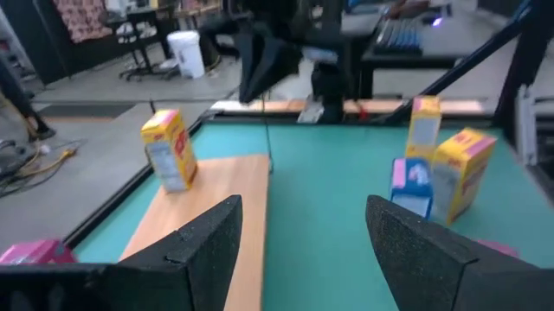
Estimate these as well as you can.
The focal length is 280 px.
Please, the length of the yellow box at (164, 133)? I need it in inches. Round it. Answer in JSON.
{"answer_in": 5}
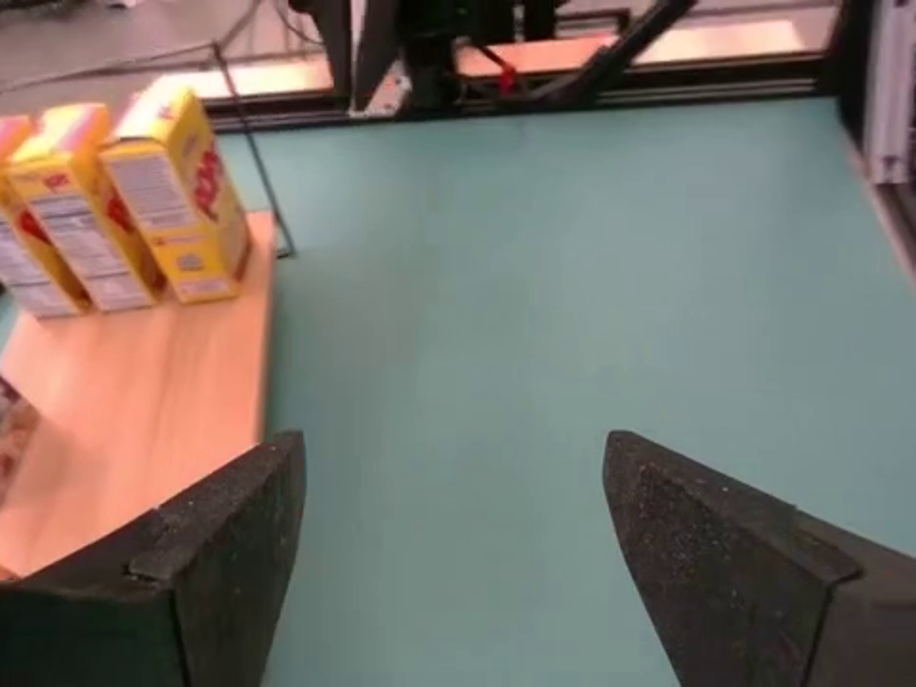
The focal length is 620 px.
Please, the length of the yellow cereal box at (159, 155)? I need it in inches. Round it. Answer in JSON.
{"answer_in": 5}
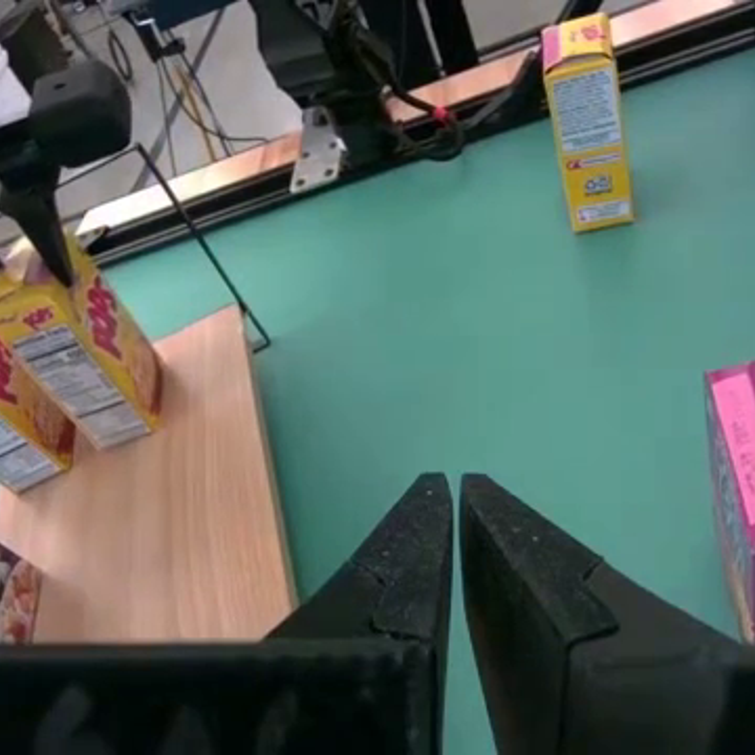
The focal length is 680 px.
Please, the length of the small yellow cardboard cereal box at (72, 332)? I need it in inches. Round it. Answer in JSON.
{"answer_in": 5}
